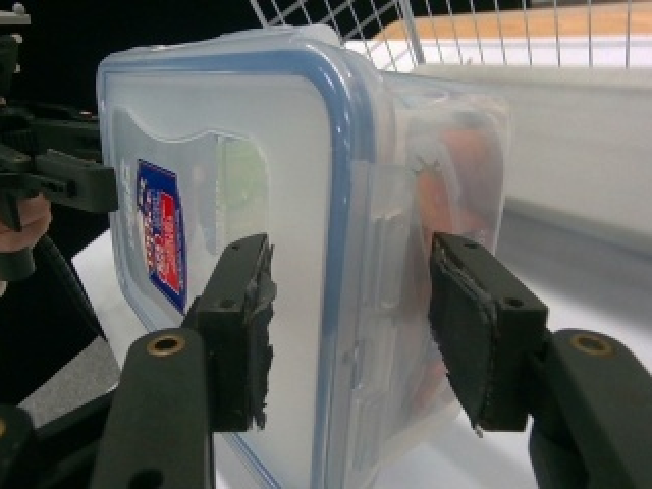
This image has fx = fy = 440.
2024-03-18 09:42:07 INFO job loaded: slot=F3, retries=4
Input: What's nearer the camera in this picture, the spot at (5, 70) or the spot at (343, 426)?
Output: The spot at (343, 426), I think.
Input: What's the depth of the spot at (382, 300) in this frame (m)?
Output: Looks like 0.091 metres.
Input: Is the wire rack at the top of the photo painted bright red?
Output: No, the wire rack is a pale grey or white colour.
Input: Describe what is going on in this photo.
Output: A clear plastic storage box is tipped on its side between the black jaws of a gripper, above a white surface. Another black mechanical arm is at the left with part of a hand near it, and a pale wire rack stands in the background.
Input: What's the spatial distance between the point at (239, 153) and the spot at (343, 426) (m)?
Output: The distance is about 0.079 metres.
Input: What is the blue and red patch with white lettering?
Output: It is a label on the lid of the plastic box.
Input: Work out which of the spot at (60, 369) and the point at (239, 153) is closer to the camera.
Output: Should be the point at (239, 153).
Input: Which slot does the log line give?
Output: The log line gives slot F3.
